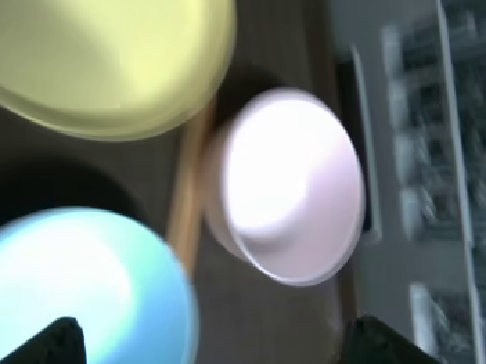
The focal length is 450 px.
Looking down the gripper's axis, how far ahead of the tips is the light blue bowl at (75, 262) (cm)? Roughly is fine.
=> about 13 cm
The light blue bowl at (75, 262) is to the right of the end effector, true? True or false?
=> false
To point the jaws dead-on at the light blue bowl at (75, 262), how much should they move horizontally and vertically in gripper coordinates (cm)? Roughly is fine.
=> 7 cm to the left, 7 cm down
